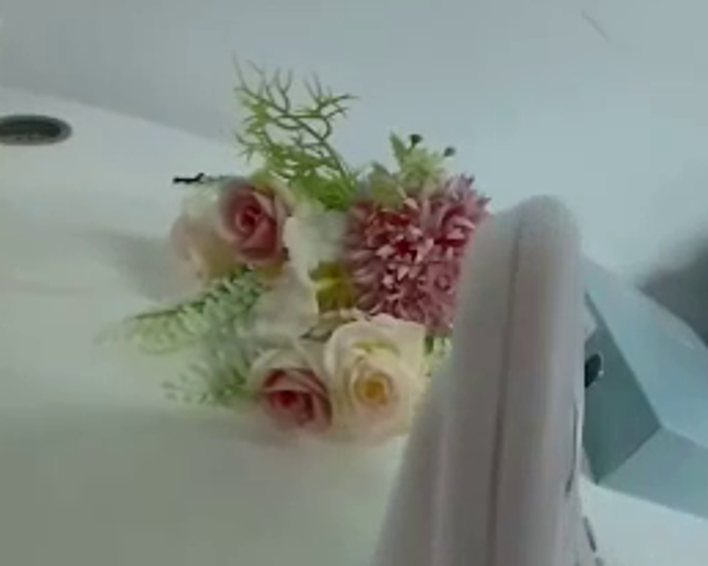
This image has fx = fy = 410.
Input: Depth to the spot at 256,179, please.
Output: approx. 173 millimetres
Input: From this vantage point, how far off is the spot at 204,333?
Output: approx. 184 millimetres
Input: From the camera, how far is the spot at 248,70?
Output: approx. 445 millimetres
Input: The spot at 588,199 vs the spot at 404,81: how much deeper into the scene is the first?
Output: approx. 69 millimetres
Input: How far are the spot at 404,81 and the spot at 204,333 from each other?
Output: approx. 371 millimetres
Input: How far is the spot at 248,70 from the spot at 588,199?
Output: approx. 433 millimetres
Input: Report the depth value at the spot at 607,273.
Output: approx. 429 millimetres
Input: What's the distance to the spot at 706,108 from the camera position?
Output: approx. 444 millimetres
